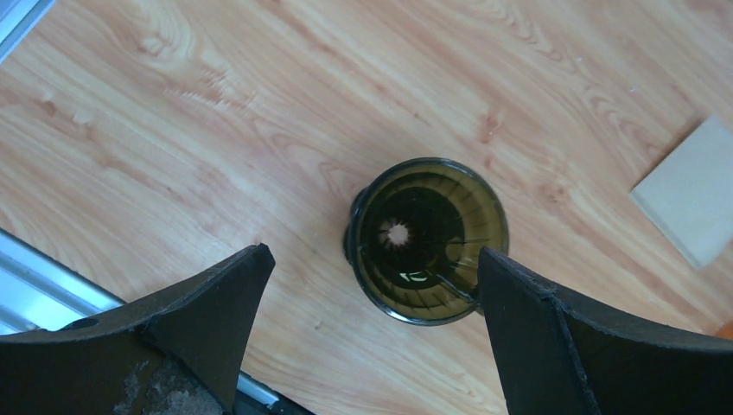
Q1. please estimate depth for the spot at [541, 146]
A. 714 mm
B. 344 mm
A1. B

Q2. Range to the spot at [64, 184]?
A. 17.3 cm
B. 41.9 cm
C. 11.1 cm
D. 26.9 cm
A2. D

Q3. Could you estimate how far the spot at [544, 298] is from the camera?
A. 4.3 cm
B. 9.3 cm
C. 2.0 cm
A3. B

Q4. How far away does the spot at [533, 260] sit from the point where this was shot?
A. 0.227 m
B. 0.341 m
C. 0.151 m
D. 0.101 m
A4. B

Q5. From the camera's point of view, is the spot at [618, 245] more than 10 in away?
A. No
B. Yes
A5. B

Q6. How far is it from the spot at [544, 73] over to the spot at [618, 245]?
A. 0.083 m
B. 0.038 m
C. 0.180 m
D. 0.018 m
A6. C

